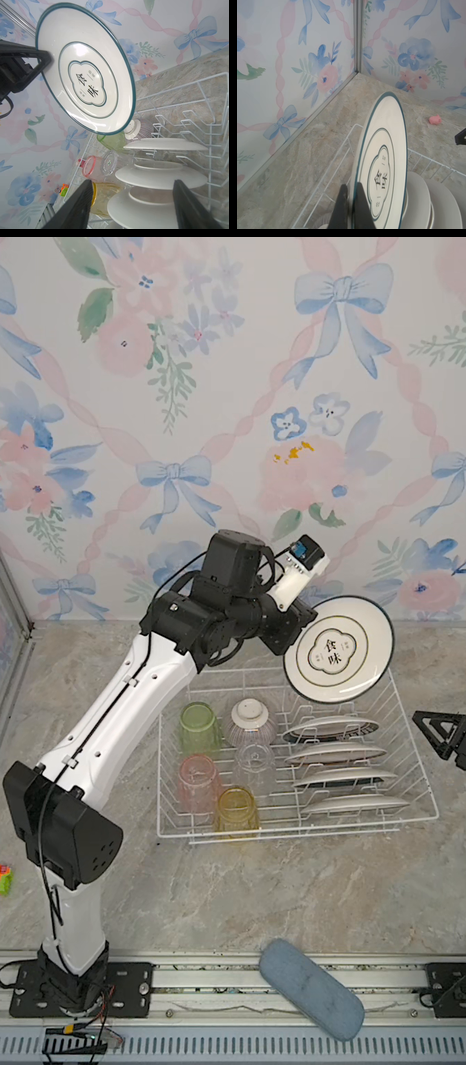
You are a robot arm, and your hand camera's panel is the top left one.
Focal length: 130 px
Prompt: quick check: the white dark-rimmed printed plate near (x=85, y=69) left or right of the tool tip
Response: That's left.

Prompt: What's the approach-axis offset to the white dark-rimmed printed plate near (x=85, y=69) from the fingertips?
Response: I'd say 132 mm.

